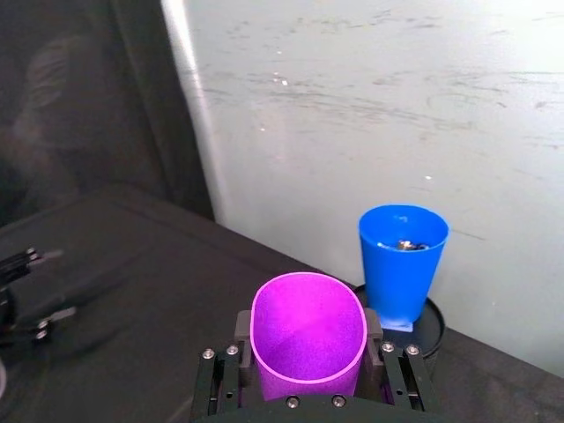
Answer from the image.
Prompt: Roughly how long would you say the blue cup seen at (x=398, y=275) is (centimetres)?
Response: 9.4

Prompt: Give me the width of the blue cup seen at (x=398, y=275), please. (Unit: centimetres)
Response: 5.0

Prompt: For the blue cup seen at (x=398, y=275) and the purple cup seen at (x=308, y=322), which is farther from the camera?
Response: blue cup

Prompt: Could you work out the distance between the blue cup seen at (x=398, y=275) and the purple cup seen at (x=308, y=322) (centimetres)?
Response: 9.5

